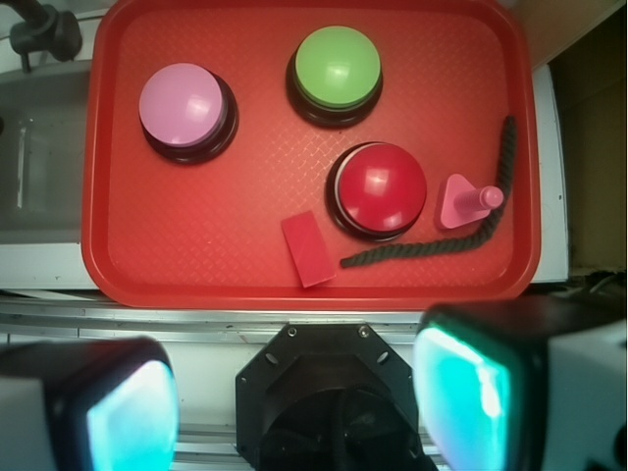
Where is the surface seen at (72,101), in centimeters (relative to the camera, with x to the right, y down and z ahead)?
(-21.5, -13.2, 29.0)

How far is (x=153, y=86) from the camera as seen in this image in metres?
0.26

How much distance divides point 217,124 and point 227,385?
22.3 cm

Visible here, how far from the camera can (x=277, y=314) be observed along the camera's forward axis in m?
0.28

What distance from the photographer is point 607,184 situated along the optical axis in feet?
0.92

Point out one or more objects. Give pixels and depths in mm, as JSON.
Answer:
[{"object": "red wedge block", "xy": [307, 248], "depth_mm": 283}, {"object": "red-domed button", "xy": [381, 186], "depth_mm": 258}, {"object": "pink-domed button", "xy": [183, 103], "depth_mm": 255}, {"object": "red tray", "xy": [197, 265], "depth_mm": 285}, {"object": "green button", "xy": [339, 66], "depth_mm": 260}, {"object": "pink bolt", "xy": [469, 201], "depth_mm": 269}]

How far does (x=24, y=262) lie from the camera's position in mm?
284

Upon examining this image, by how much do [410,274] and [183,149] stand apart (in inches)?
8.77

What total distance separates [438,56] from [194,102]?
0.23 m

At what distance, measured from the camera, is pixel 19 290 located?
0.29 meters

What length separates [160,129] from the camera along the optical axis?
0.838ft

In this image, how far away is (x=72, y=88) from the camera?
29.0cm

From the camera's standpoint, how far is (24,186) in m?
0.29

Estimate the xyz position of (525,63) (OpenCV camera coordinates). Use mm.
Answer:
(218, -170, 288)

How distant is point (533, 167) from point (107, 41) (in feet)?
1.34
